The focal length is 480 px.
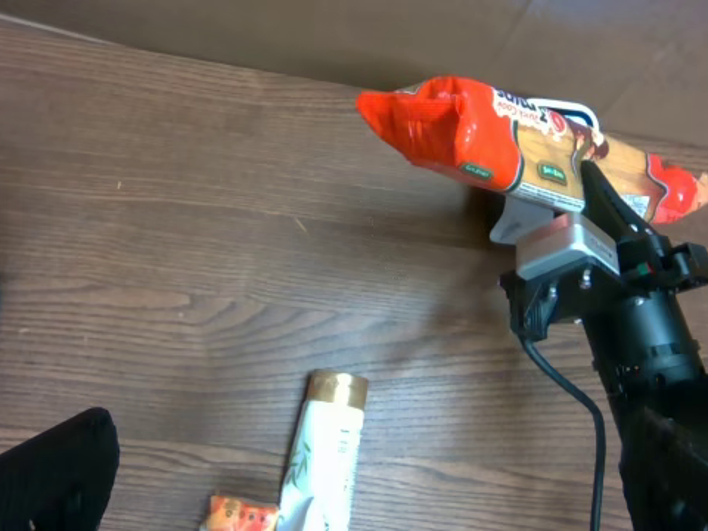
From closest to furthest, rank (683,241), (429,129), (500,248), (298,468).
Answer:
(429,129), (298,468), (500,248), (683,241)

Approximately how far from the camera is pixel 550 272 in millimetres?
264

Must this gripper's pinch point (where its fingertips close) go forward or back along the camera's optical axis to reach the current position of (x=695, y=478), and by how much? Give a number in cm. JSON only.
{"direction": "back", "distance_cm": 2.4}

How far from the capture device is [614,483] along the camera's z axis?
8.8 centimetres

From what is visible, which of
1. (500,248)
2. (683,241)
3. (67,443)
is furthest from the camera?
(683,241)

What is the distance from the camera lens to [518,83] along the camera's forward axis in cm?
50.6

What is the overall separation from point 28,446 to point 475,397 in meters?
0.408

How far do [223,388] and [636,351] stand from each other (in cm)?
31.3

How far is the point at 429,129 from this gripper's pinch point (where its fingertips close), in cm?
21.0

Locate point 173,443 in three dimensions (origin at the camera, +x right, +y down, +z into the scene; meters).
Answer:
(-0.147, 0.145, 0.391)

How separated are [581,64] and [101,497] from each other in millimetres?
533

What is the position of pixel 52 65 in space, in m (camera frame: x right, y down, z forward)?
(-0.304, -0.202, 0.487)

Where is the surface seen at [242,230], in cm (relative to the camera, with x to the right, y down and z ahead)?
(-10.5, -3.3, 45.8)

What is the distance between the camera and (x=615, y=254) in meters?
0.275

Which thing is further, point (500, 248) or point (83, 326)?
point (500, 248)

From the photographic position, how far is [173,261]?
43.9 cm

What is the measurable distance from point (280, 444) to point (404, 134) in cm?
27.4

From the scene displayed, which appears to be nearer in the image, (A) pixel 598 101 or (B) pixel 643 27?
(B) pixel 643 27

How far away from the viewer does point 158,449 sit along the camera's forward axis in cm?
38.9

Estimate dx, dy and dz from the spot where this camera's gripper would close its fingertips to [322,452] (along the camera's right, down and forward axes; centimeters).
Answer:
(-2.6, 11.3, 28.1)

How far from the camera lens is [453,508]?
40.4cm

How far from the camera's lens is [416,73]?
508mm

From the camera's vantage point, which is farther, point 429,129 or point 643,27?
point 643,27

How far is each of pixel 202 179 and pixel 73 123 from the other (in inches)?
5.44

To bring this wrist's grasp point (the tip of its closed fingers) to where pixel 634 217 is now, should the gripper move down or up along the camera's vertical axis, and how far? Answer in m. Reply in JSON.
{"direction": "up", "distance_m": 0.064}

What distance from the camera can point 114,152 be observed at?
0.466 meters
